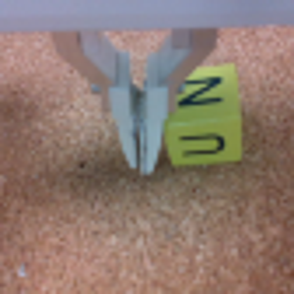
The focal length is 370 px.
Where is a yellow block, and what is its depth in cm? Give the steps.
Location: (204, 127)
Opposite edges: (203, 68), (203, 162)
Apparent span = 162 - 68 = 94 px
True span ≈ 4.5 cm
Distance from the camera = focal length × true span / apparent span = 370 × 4.5 / 94 = 17.7 cm
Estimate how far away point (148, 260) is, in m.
0.164
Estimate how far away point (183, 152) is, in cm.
17.9
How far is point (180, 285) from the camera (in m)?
0.155
